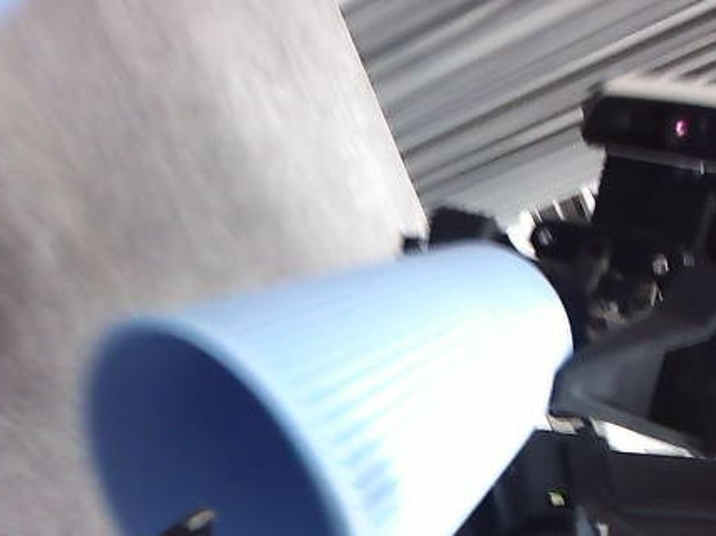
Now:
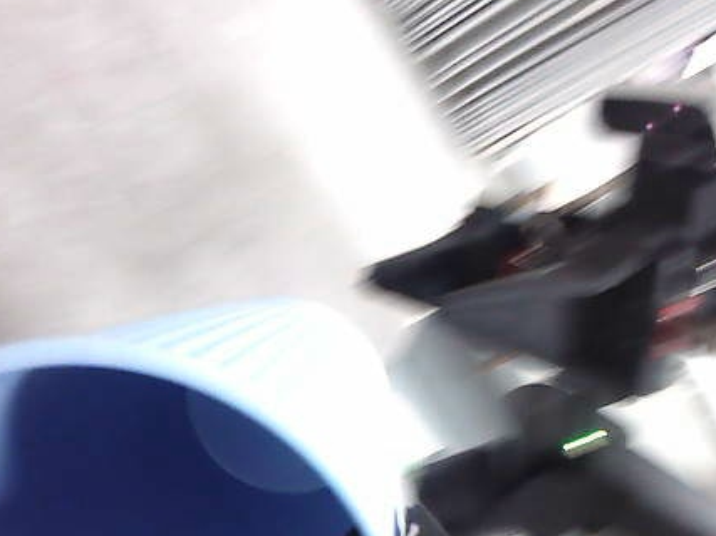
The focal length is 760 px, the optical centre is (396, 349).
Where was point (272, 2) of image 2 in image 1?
[278, 91]
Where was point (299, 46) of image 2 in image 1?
[296, 131]
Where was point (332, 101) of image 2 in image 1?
[319, 182]
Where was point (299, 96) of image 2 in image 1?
[296, 171]
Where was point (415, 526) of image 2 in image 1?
on the gripper
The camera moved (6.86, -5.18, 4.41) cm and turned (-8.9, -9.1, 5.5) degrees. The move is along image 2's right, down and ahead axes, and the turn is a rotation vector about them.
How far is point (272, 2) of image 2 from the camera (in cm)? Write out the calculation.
In image 1: (278, 91)
Lens distortion: small
Without the rotation = (278, 91) rotated by (8.9, 9.1, -5.5) degrees = (365, -36)
Parallax in x = 365 − 272 = 93 px
Pixels from centre = 365 − 396 = -31 px
Depth = (focal length × move right − pixels from centre × move ahead) ÷ parallax = (760 × 6.86 − (-31) × 4.41) ÷ 93 = (5213.6 − (-136.71)) ÷ 93 = 5350.31 ÷ 93 = 57.5 cm
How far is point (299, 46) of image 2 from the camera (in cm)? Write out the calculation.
In image 1: (296, 131)
Lens distortion: small
Without the rotation = (296, 131) rotated by (8.9, 9.1, -5.5) degrees = (388, 5)
Parallax in x = 388 − 299 = 89 px
Pixels from centre = 388 − 396 = -8 px
Depth = (focal length × move right − pixels from centre × move ahead) ÷ parallax = (760 × 6.86 − (-8) × 4.41) ÷ 89 = (5213.6 − (-35.28)) ÷ 89 = 5248.88 ÷ 89 = 59.0 cm
